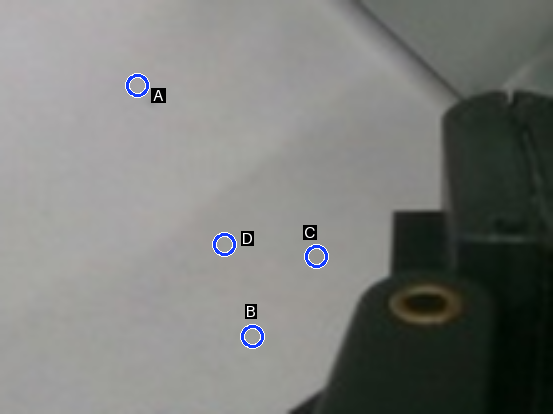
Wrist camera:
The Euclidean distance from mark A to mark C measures 4 cm.
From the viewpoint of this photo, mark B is 12 cm away.
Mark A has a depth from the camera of 13 cm.
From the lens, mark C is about 12 cm away.
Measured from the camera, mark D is 12 cm away.
